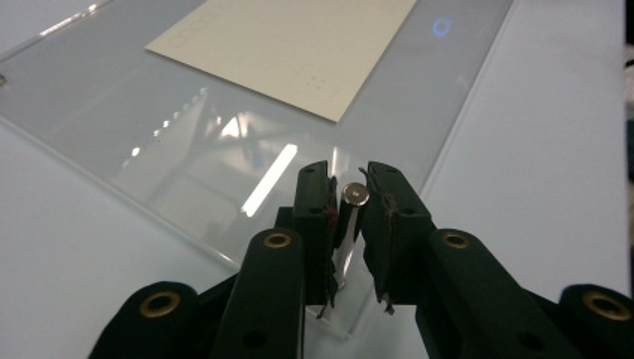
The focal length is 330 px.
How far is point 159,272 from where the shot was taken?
0.131 m

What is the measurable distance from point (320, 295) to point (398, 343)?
5.9 cm

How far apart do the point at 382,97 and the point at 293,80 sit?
0.054 meters

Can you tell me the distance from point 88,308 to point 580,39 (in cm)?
32.5

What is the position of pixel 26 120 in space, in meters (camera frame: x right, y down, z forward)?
(-0.158, -0.032, 0.174)

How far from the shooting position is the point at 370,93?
0.191m

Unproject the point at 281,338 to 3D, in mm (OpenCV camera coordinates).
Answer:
(-5, 23, 47)

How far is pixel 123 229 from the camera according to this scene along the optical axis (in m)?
0.141

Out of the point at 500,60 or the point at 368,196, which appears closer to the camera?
the point at 368,196

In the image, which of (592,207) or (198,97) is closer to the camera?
(592,207)

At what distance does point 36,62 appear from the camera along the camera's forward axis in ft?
0.659

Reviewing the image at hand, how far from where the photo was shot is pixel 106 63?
0.202 meters

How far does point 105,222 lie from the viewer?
143 mm

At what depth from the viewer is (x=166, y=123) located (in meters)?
0.175

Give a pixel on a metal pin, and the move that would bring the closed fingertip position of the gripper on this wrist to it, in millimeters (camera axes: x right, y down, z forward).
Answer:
[355,196], offset (1, 3, -21)

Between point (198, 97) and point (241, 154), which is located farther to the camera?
point (198, 97)

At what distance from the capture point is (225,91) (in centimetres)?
19.0

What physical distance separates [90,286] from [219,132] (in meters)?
0.089
